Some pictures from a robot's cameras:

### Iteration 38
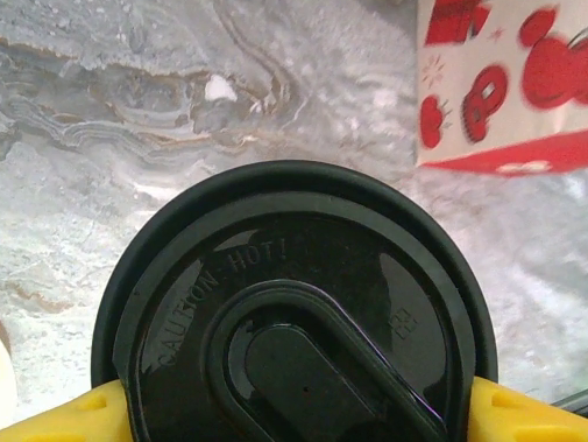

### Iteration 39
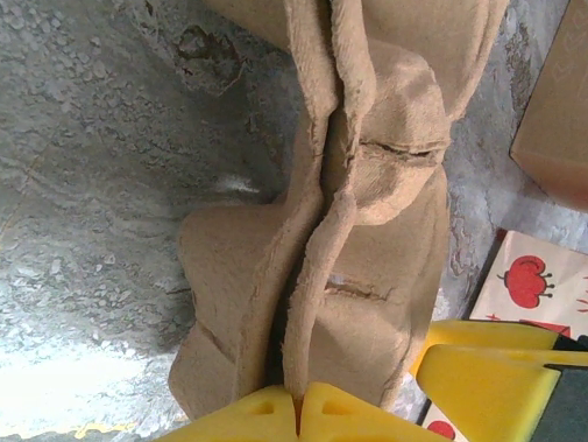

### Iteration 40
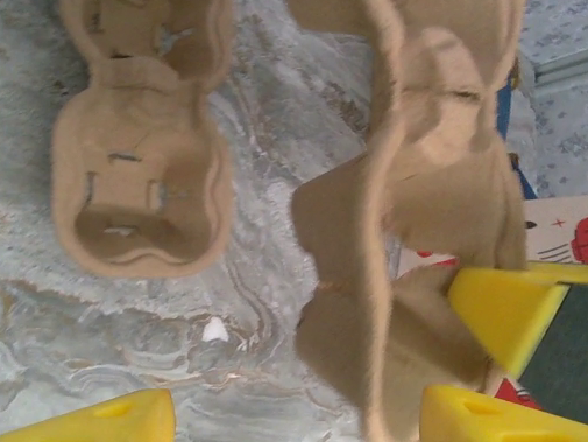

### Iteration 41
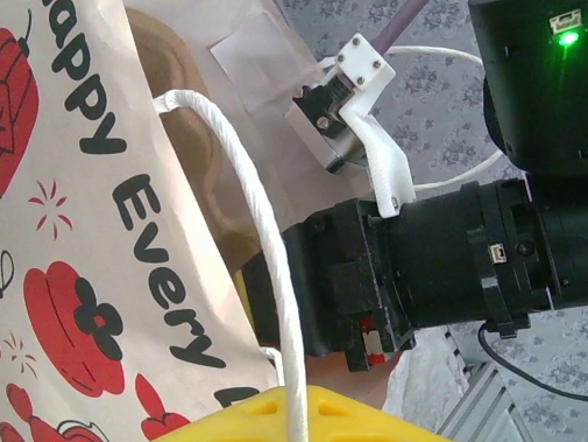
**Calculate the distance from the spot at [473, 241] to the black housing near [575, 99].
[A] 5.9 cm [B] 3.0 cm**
A

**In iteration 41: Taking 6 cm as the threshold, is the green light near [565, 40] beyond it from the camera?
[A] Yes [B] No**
A

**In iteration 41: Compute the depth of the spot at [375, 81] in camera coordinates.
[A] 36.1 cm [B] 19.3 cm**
B

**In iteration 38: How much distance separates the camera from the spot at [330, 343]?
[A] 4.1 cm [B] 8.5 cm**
B

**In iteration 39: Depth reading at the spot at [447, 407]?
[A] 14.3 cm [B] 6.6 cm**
A

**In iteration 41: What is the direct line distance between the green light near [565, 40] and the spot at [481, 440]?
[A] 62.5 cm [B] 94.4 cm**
A

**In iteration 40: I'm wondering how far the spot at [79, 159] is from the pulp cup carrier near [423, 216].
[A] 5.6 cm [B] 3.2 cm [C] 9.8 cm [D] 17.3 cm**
D

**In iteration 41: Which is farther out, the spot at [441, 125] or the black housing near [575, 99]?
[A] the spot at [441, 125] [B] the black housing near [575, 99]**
A

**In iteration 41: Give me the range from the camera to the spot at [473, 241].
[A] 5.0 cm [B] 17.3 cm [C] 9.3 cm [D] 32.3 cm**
B

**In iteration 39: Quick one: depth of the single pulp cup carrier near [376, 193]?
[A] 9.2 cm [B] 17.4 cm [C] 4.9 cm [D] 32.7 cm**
A

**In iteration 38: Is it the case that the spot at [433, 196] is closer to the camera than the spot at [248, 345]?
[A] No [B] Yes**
A

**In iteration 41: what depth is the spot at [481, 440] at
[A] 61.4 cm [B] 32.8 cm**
A

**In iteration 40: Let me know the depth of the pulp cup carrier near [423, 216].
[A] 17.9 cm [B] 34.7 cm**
A

